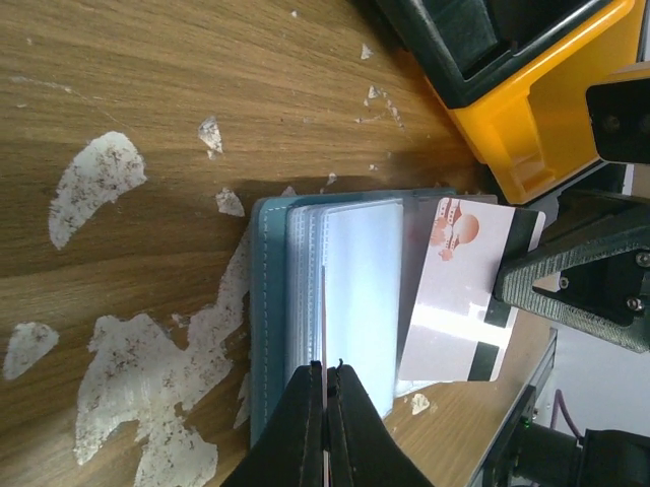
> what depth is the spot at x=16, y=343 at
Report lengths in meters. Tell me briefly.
0.077m from the camera.
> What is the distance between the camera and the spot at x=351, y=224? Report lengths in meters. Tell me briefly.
It's roughly 0.135m from the lens.
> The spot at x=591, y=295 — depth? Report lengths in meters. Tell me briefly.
It's roughly 0.199m from the lens.
